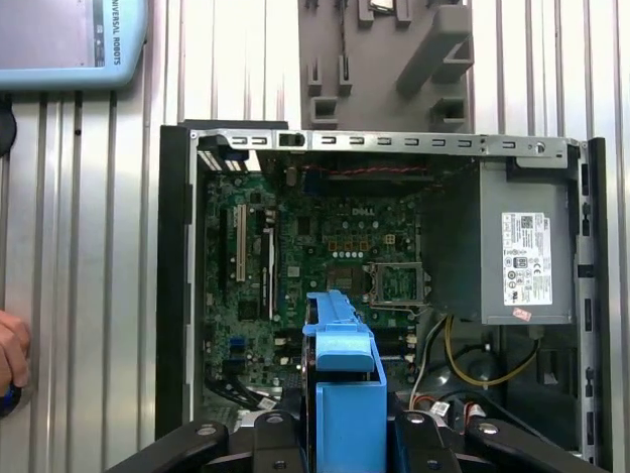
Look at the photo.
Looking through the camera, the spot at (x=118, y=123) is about 0.471 metres away.
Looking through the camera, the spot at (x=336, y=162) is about 0.329 metres away.
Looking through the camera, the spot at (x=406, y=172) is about 0.329 metres away.
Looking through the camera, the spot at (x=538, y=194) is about 0.338 metres away.
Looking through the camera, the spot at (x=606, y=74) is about 0.523 metres away.
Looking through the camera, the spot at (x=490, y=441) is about 0.106 metres away.
